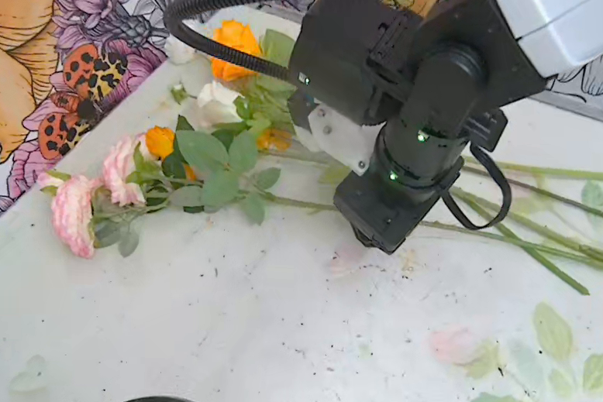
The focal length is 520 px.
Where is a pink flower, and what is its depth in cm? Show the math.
Pixel: (70, 202)
Edge pixels: (71, 250), (79, 175)
Size in the image = sqrt((79 - 71)^2 + (250 - 175)^2) = 75 px
Actual size: about 6.9 cm
Depth = focal length * actual size / size in the image = 520 * 6.9 / 75 = 47.8 cm
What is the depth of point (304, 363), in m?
0.46
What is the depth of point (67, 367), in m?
0.48
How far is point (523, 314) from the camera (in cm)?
47.0
